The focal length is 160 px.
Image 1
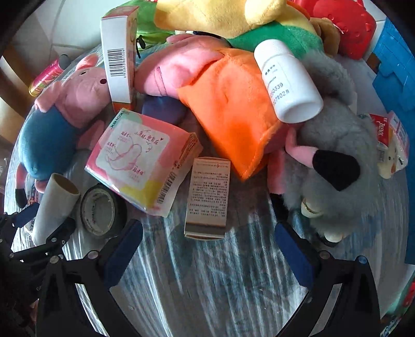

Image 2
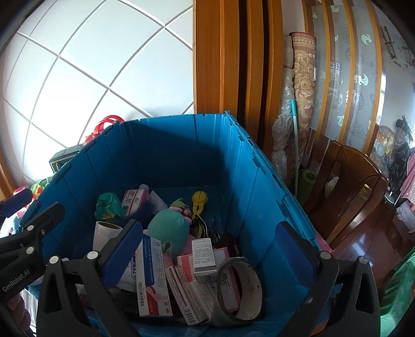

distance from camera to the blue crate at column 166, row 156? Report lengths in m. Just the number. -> 0.567
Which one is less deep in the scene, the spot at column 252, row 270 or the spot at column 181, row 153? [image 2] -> spot at column 252, row 270
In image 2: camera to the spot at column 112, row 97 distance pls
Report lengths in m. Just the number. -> 0.626
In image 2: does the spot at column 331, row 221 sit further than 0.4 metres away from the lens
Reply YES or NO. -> YES
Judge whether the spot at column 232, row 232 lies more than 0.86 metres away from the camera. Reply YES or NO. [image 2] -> NO
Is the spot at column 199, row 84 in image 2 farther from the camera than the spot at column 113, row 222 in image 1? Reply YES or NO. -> YES
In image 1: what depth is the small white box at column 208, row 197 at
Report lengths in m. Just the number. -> 0.114
